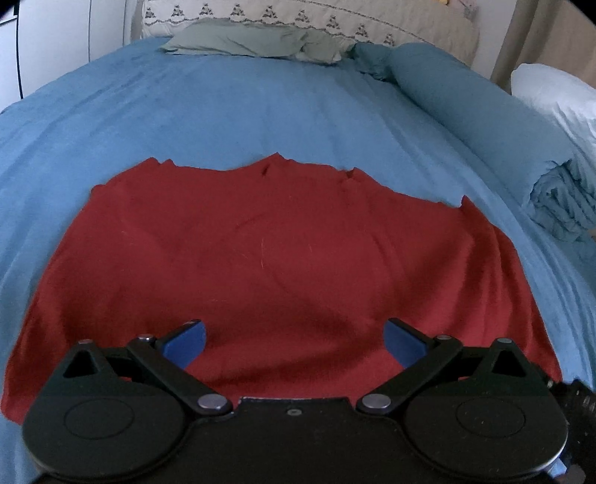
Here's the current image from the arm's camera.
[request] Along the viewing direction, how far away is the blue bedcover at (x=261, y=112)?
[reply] 40.1 cm
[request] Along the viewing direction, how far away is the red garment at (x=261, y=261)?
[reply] 19.5 cm
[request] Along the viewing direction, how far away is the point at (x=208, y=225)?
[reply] 20.8 cm
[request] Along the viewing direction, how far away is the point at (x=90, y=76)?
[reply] 45.9 cm
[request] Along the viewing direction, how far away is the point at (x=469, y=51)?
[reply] 99.9 cm
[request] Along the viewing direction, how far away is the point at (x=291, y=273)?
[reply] 19.4 cm
